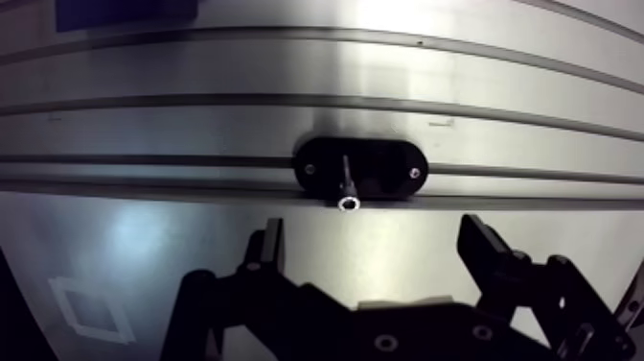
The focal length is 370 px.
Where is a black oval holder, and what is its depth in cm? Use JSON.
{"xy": [387, 165], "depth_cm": 27.4}
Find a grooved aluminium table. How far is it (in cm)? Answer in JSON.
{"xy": [287, 68], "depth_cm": 25.4}
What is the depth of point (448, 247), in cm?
30.6
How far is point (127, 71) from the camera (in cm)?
25.3
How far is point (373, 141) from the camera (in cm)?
27.4
